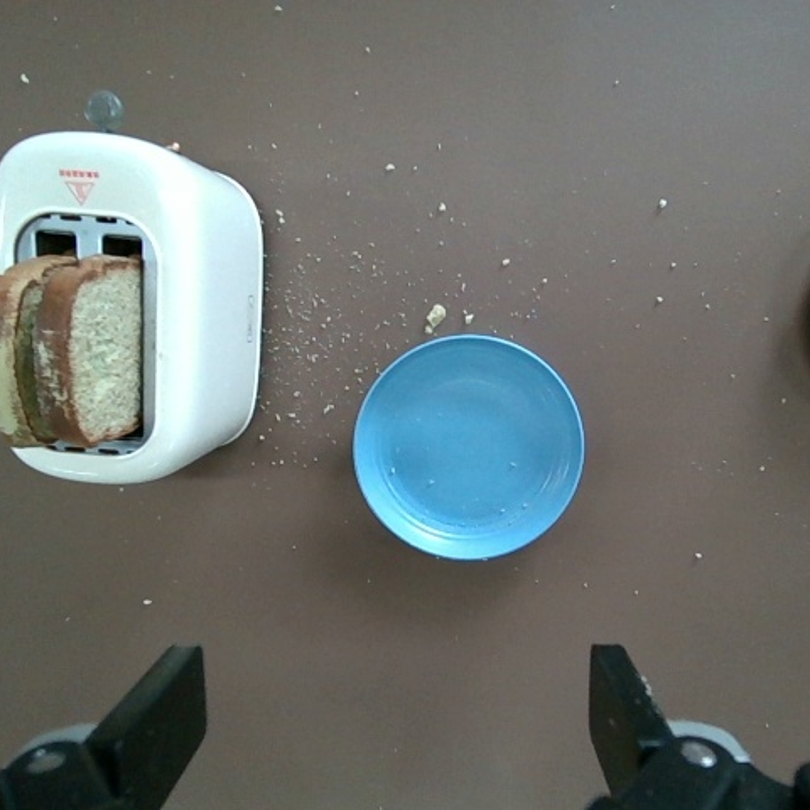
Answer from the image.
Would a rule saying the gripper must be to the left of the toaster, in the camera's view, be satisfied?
no

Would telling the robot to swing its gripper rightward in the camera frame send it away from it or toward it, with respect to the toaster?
away from it

